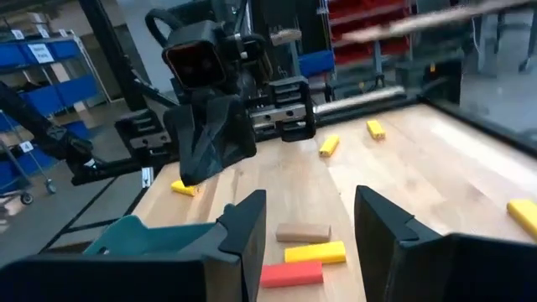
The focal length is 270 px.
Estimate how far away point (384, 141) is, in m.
0.580
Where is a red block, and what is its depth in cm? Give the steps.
Position in the image: (300, 273)
Opposite edges: (290, 264), (292, 285)
Size in pixels = sqrt((292 - 290)**2 + (285 - 264)**2) = 21 px
Physical size ~ 2.4 cm
Distance from the camera = focal length * physical size / size in pixels = 270 * 2.4 / 21 = 30.9 cm
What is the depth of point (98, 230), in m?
2.132
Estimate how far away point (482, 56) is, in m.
3.189
